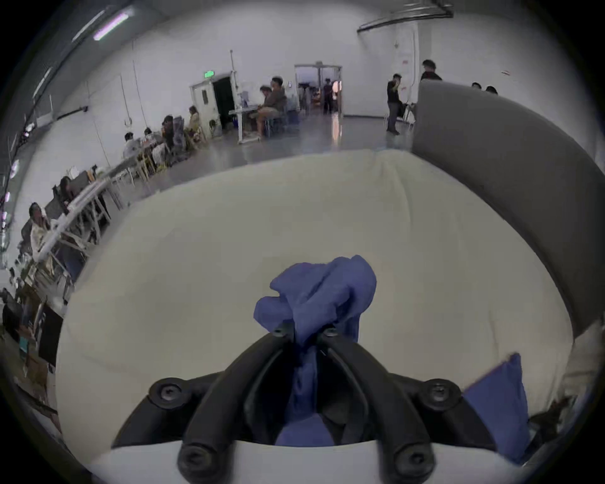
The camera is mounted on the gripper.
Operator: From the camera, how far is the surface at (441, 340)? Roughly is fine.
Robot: The depth is 23 centimeters.
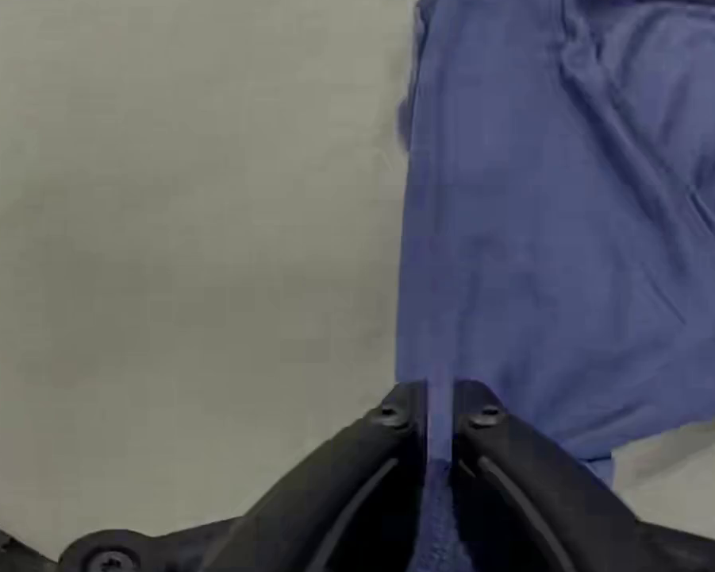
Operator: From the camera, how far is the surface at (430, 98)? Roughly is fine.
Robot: The depth is 22 centimeters.
